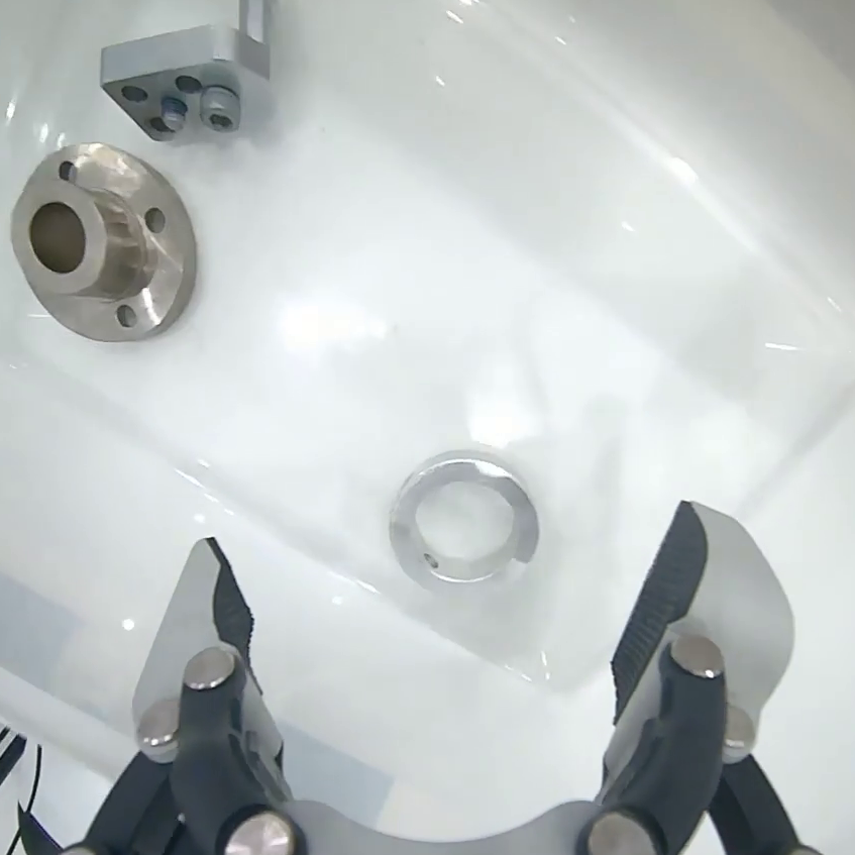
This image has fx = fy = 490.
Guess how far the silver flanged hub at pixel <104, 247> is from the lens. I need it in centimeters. 13
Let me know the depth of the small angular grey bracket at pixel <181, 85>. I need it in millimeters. 118
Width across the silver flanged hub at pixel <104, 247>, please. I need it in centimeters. 5
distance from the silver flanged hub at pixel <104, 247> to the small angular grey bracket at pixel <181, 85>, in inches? 2
